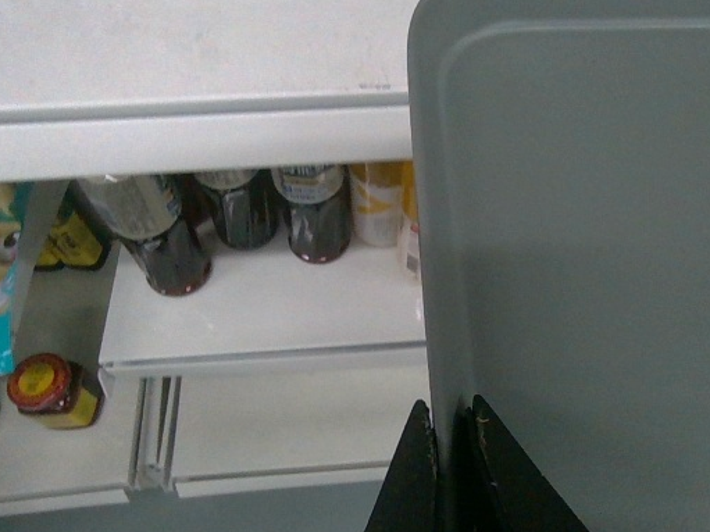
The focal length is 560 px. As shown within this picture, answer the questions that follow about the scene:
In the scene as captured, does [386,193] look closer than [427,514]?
No

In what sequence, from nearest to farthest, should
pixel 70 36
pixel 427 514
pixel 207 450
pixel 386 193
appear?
pixel 427 514 → pixel 70 36 → pixel 386 193 → pixel 207 450

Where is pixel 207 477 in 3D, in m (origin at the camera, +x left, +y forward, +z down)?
(0.198, 0.747, 0.284)

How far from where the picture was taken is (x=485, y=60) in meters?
0.144

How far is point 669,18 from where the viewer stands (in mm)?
147

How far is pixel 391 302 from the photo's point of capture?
574mm

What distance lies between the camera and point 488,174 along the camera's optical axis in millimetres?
126

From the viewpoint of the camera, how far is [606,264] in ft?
0.372

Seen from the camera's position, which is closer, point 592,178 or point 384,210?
point 592,178

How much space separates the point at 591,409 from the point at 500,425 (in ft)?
0.088

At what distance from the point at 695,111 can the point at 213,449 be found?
74.8cm

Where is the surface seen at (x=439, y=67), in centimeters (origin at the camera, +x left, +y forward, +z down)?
(-2.2, 14.4, -5.1)

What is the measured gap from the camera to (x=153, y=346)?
562 mm

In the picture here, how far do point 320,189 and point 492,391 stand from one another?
0.422 metres

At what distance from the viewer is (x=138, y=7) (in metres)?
0.347

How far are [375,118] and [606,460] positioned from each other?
0.236 metres

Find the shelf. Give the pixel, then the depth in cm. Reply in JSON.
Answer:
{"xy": [164, 52], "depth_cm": 32.2}

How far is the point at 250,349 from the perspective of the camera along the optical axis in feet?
1.825
